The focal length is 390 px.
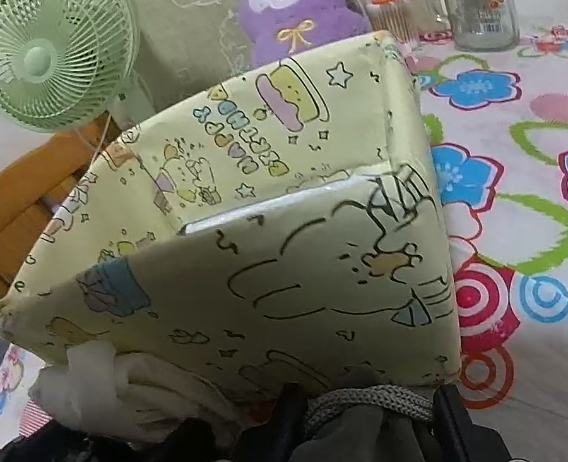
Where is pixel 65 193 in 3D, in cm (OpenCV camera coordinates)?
(-47.2, -9.7, 73.9)

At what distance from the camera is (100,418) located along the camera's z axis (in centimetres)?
11.0

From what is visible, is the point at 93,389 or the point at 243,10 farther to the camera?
the point at 243,10

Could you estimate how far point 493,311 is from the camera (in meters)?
0.149

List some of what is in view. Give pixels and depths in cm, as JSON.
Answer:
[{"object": "white wad", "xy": [88, 389], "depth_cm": 11.0}]

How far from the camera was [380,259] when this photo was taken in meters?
0.092

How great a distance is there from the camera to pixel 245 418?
0.505 feet

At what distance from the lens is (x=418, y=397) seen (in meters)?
0.093

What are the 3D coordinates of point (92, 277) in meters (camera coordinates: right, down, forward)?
(-0.062, 0.012, 0.114)

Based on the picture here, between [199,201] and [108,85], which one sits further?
[108,85]

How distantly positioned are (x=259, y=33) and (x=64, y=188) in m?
0.540

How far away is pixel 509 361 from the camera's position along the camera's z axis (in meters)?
0.130

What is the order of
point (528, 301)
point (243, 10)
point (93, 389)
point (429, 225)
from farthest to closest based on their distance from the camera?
point (243, 10) > point (528, 301) > point (93, 389) > point (429, 225)

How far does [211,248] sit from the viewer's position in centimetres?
9.8

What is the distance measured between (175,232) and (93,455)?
0.183 metres

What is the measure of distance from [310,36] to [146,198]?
26.4cm

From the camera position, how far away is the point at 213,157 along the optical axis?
0.252 metres

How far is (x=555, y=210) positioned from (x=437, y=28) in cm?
39.4
